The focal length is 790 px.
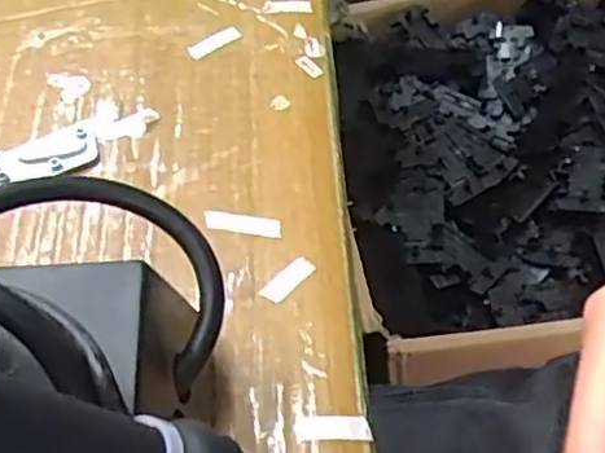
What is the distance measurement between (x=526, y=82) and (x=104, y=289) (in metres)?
0.73

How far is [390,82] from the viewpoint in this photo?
2.839 ft

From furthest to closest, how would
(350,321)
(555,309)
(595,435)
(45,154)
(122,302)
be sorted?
(555,309), (45,154), (350,321), (595,435), (122,302)

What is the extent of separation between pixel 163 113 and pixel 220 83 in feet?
0.08

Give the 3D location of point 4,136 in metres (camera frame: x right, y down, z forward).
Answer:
(-0.098, -0.029, 0.256)

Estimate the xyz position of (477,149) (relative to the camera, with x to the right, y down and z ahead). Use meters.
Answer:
(0.174, -0.077, 0.790)

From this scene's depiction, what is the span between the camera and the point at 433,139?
79.2cm

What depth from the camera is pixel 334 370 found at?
209 millimetres

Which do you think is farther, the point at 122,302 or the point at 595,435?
the point at 595,435

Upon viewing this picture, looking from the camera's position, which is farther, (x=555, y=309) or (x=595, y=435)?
(x=555, y=309)

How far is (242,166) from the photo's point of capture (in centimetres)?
25.0

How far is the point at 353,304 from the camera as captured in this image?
0.732ft

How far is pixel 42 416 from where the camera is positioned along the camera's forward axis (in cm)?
10.6

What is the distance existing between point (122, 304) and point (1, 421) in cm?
6.6

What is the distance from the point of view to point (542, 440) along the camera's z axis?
0.40 m

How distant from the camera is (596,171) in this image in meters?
0.73

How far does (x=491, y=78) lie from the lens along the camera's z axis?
839 millimetres

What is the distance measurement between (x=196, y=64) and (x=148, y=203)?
4.21 inches

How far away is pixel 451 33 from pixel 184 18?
645 mm

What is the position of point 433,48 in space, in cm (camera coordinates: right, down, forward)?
(14.5, -19.8, 87.8)

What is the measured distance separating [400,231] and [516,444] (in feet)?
1.13

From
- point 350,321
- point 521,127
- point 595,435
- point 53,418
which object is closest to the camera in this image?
point 53,418

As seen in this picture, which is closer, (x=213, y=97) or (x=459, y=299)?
(x=213, y=97)
